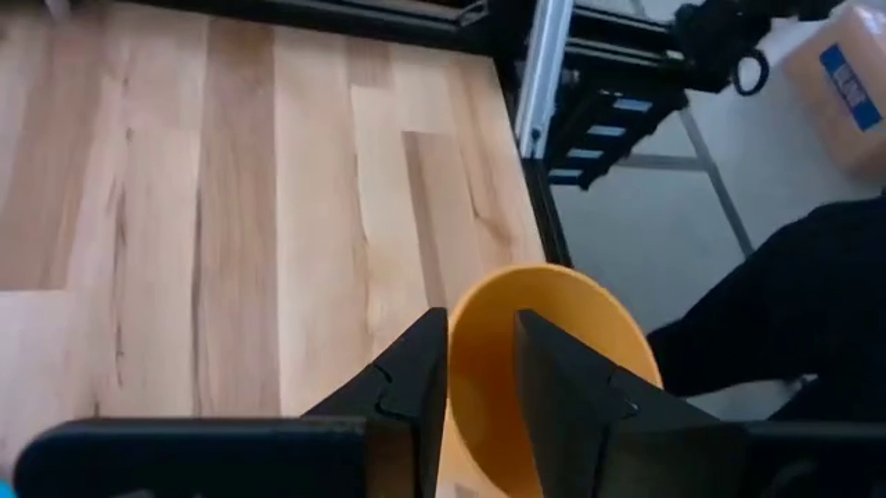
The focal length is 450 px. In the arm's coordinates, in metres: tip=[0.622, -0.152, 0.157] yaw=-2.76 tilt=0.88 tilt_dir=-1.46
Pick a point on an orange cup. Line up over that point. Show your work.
Orange cup: at (609, 324)
Going straight down, the gripper lands at: (375, 419)
Gap right in the picture ~ 0.061 m
Gap up in the picture ~ 0.019 m
Picture right, in the arm's axes = (cos(yaw), sin(yaw)) = (cos(-2.76), sin(-2.76)) = (-0.928, -0.372)
Picture up, in the arm's axes = (-sin(yaw), cos(yaw)) = (0.372, -0.928)
Move = gap right * picture right + gap up * picture up = 0.061 * (-0.928, -0.372) + 0.019 * (0.372, -0.928) = (-0.050, -0.040) m
Goal = tip + move = (0.622, -0.152) + (-0.050, -0.040) = (0.572, -0.192) m
Length of the move = sqrt((-0.050)**2 + (-0.040)**2) = 0.064 m
Lined up before the move (within 0.02 m)? 0.064 >= 0.02, so no
